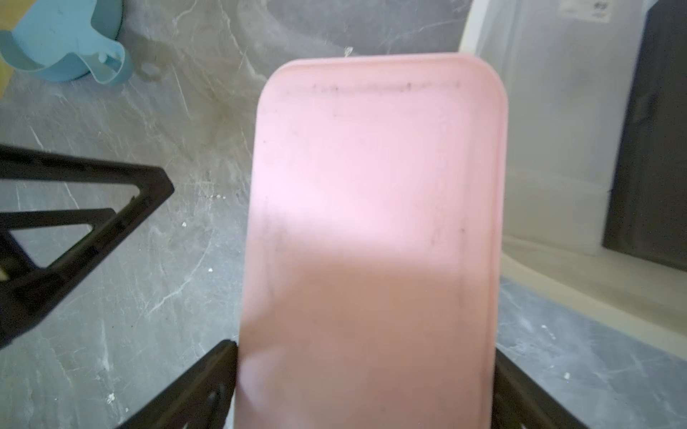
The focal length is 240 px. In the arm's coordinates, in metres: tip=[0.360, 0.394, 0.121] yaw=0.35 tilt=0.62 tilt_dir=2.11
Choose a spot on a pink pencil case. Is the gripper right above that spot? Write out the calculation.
Pink pencil case: pixel (372, 204)
Where the gripper would land: (367, 297)
Gap right in the image ~ 0.009 m
Gap up in the image ~ 0.052 m
Image right, in the arm's axes = (cos(yaw), sin(yaw)) = (cos(0.35), sin(0.35)) = (0.939, 0.343)
Image up, in the arm's axes = (-sin(yaw), cos(yaw)) = (-0.343, 0.939)
Move = gap right * image right + gap up * image up = 0.009 * (0.939, 0.343) + 0.052 * (-0.343, 0.939) = (-0.009, 0.052) m
Goal = tip + move = (0.360, 0.394) + (-0.009, 0.052) = (0.351, 0.446) m
Length of the move = sqrt((-0.009)**2 + 0.052**2) = 0.053 m
Lined up (within 0.02 m)? 0.053 >= 0.02, so no
